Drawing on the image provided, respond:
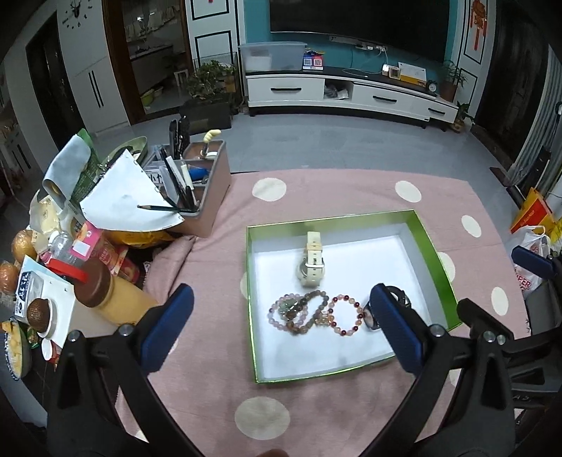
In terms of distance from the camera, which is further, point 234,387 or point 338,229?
point 338,229

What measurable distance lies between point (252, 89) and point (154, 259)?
5.083 ft

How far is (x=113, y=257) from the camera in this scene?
26.2cm

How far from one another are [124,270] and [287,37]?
195.2 cm

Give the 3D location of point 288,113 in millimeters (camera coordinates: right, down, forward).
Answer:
(63, -931, 1662)

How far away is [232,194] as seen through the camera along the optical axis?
44.2 centimetres

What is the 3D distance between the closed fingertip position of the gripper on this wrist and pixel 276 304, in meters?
0.18

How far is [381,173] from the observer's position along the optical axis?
479mm

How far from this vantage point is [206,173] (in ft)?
1.27

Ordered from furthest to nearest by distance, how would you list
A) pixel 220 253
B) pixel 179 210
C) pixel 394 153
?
pixel 394 153 > pixel 220 253 > pixel 179 210

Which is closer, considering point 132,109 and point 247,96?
point 247,96

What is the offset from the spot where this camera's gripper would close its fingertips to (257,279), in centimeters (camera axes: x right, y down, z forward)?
(-3.5, 5.2, 19.3)

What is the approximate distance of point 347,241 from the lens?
35.6 cm

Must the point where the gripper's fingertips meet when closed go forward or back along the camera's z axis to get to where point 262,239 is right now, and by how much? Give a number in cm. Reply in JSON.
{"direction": "forward", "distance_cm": 19.2}

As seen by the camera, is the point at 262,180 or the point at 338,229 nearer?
the point at 338,229

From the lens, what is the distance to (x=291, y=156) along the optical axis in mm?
1292

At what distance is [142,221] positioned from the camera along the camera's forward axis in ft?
0.92

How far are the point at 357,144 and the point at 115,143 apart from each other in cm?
229.4

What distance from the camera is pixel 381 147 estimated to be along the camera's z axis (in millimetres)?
1377

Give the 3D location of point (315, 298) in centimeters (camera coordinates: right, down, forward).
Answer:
(5.1, 11.2, 30.3)

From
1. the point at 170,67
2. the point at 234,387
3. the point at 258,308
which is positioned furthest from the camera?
the point at 170,67

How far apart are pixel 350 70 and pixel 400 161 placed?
3.063ft

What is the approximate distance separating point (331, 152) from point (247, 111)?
89.0cm

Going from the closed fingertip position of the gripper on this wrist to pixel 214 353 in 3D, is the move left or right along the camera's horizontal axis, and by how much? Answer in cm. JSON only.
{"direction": "left", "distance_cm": 9.3}

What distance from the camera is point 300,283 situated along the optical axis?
1.044ft

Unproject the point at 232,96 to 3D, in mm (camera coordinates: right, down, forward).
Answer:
(-402, -1044, 1525)

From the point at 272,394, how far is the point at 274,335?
87 mm
